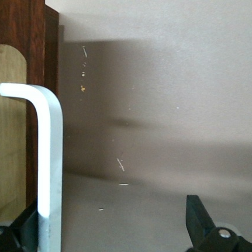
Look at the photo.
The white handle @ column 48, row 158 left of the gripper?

yes

